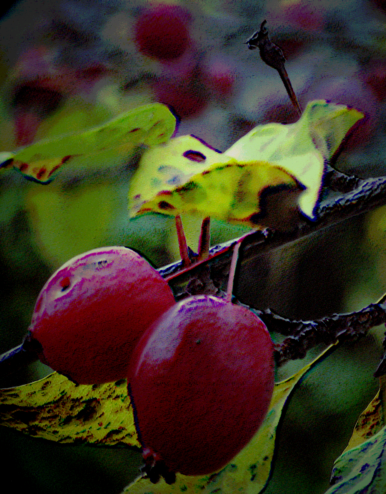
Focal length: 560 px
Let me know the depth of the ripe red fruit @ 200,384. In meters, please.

About 0.071 meters

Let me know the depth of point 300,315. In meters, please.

About 0.088 meters

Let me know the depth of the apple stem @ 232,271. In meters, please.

About 0.084 meters

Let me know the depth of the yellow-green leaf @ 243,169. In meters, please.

About 0.080 meters

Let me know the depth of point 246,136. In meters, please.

About 0.089 meters

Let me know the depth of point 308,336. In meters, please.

About 0.084 meters

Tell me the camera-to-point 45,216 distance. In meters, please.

About 0.089 meters

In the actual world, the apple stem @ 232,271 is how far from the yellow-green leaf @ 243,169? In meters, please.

About 0.015 meters

